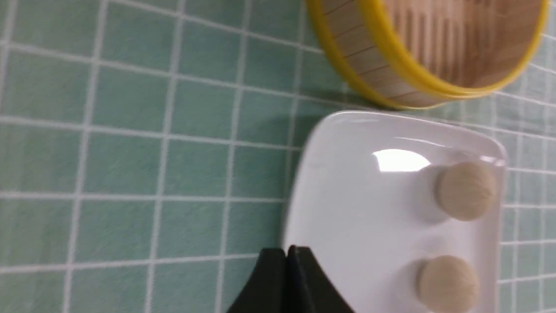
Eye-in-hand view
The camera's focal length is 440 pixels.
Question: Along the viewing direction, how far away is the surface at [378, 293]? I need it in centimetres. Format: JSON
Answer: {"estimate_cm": 36.3}

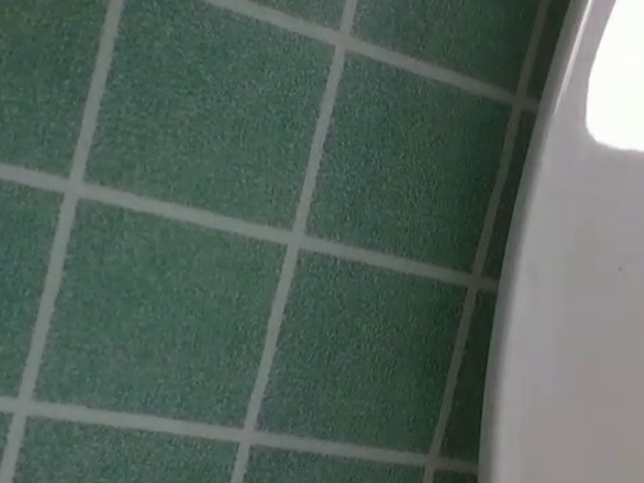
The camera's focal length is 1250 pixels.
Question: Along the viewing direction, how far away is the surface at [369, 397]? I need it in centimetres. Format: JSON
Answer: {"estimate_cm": 24.7}

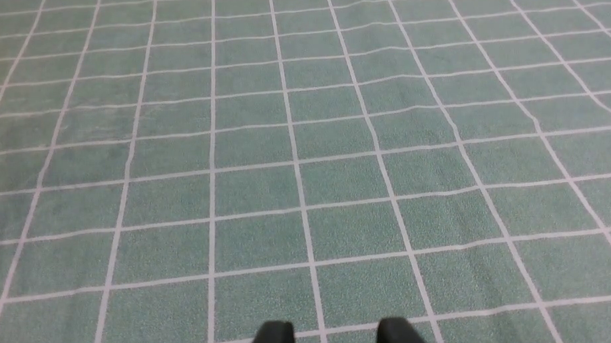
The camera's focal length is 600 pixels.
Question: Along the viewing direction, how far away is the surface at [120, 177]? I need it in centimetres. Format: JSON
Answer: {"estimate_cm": 34.2}

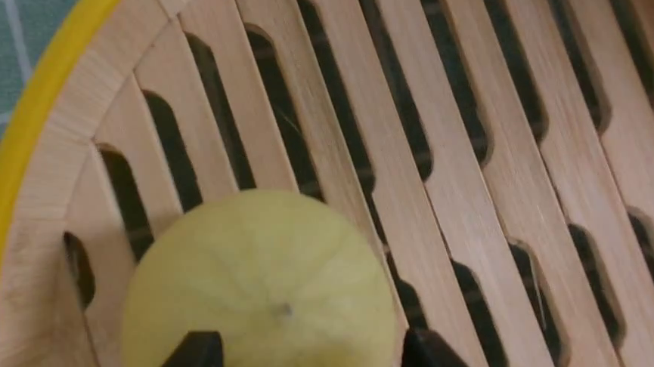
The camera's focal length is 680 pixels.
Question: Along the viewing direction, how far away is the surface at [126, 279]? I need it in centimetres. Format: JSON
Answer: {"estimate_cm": 15.4}

